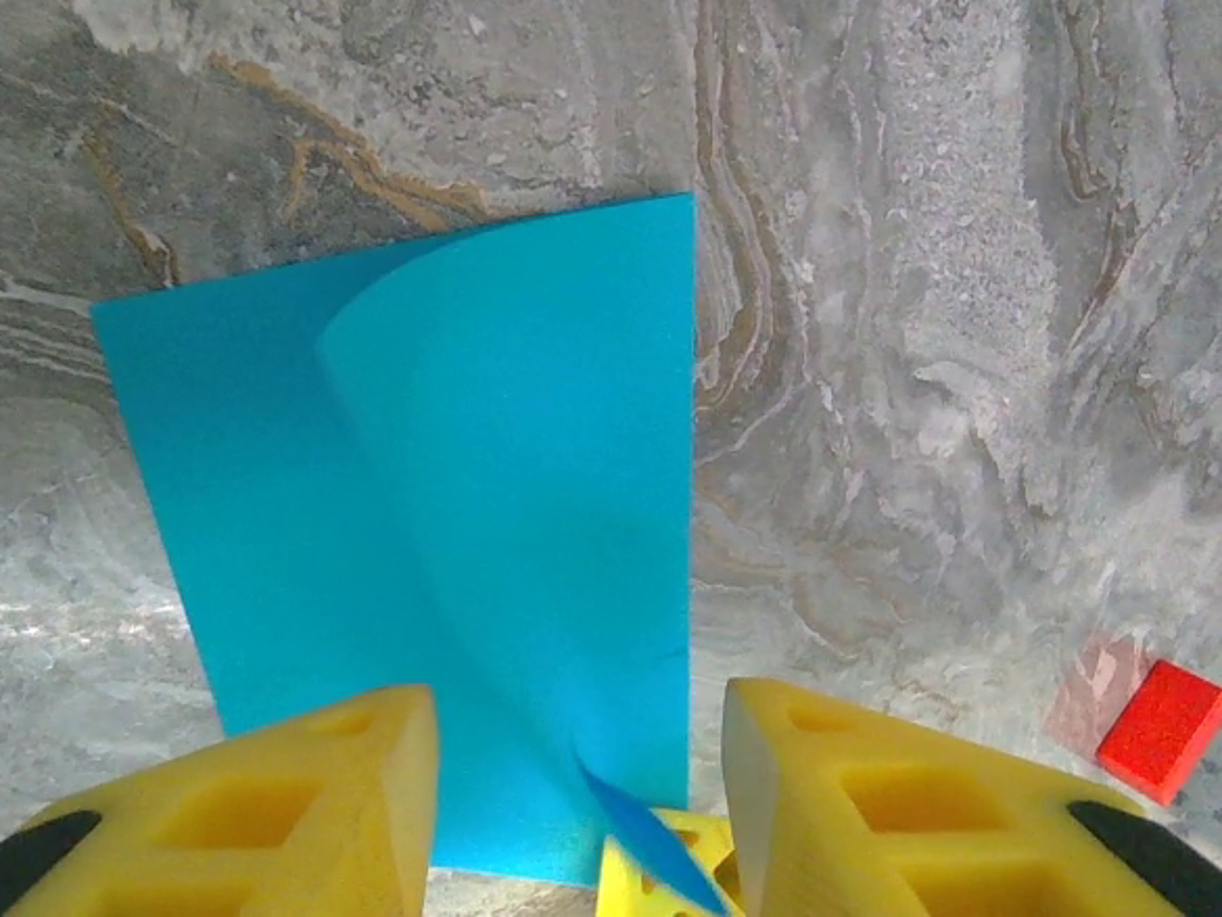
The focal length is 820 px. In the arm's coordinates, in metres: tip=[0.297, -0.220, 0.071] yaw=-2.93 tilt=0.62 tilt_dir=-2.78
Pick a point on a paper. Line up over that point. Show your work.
Paper: at (412, 452)
Spot straight below the gripper: (381, 531)
Gap right in the picture ~ 0.007 m
Gap up in the picture ~ 0.013 m
Picture right, in the arm's axes = (cos(yaw), sin(yaw)) = (cos(-2.93), sin(-2.93)) = (-0.978, -0.210)
Picture up, in the arm's axes = (-sin(yaw), cos(yaw)) = (0.210, -0.978)
Move = gap right * picture right + gap up * picture up = 0.007 * (-0.978, -0.210) + 0.013 * (0.210, -0.978) = (-0.004, -0.014) m
New position = tip + move = (0.297, -0.220) + (-0.004, -0.014) = (0.293, -0.234) m
Distance to move = sqrt((-0.004)**2 + (-0.014)**2) = 0.015 m
Lined up before the move (within 0.02 m)? 0.015 < 0.02, so yes
